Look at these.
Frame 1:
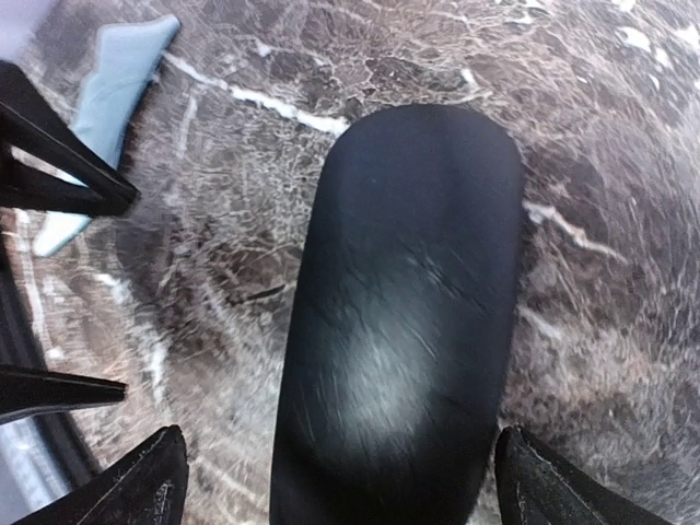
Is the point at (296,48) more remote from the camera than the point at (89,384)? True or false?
True.
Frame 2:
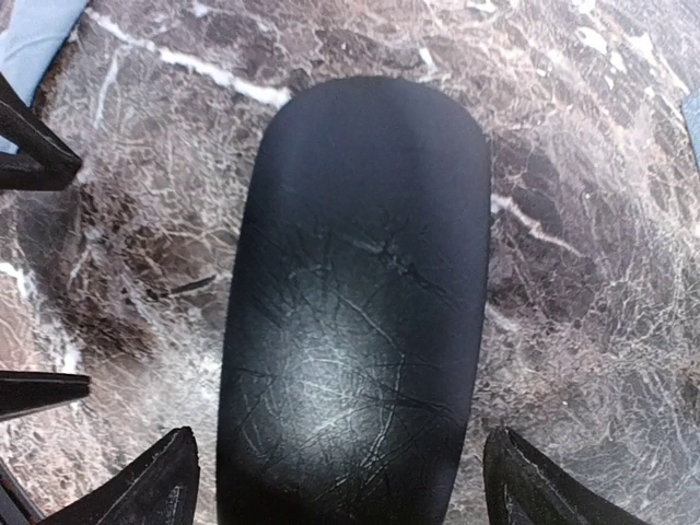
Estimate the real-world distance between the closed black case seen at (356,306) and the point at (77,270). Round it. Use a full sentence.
The distance separating the closed black case seen at (356,306) and the point at (77,270) is roughly 4 inches.
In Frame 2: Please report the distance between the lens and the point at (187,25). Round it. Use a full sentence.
The range from the camera to the point at (187,25) is 5 inches.
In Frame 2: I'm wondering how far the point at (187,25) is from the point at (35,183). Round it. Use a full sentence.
The distance from the point at (35,183) to the point at (187,25) is 3 inches.
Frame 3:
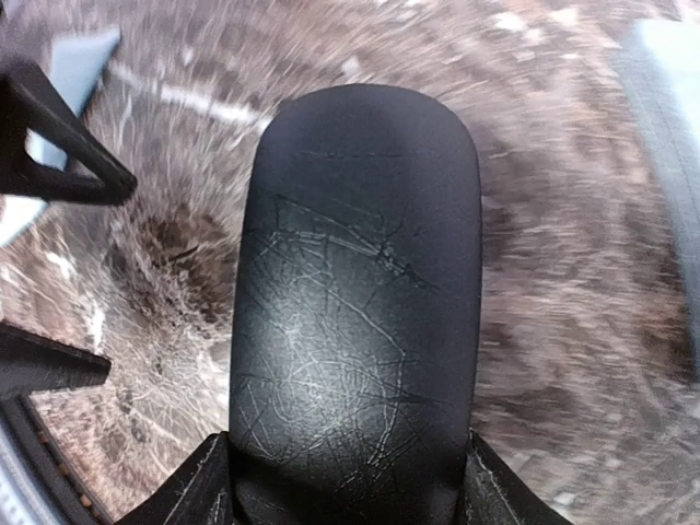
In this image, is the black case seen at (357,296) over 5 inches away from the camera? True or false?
False.
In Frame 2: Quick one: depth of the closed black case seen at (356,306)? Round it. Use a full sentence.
In camera coordinates, the closed black case seen at (356,306) has a depth of 3 inches.
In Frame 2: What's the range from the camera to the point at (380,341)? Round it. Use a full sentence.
The estimated depth of the point at (380,341) from the camera is 3 inches.
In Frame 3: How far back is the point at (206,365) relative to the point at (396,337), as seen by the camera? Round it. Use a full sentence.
Measured from the camera, the point at (206,365) sits behind the point at (396,337) by 3 inches.
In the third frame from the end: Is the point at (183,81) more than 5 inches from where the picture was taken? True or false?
True.
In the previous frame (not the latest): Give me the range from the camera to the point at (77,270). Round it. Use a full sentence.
The point at (77,270) lies at roughly 5 inches from the camera.
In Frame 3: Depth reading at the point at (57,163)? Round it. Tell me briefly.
The point at (57,163) sits 7 inches from the camera.
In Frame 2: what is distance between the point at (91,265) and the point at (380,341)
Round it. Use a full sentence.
The Euclidean distance from the point at (91,265) to the point at (380,341) measures 4 inches.
